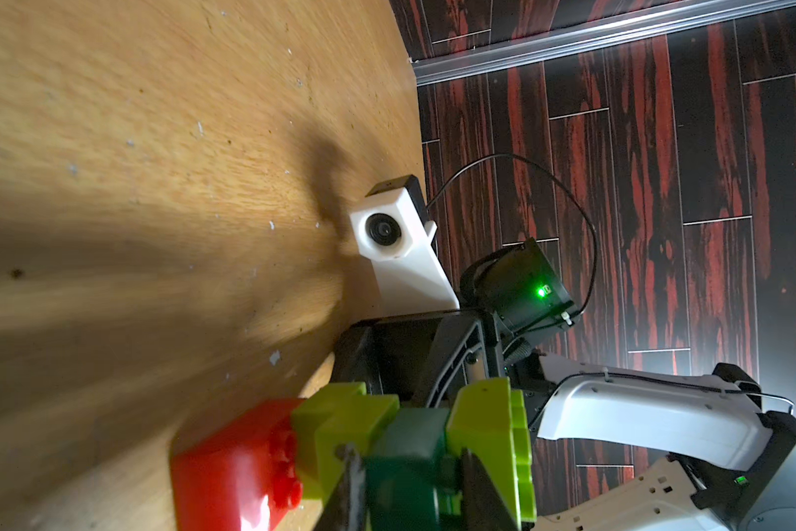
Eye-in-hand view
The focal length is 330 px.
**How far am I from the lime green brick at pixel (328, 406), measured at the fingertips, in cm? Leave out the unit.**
4.8

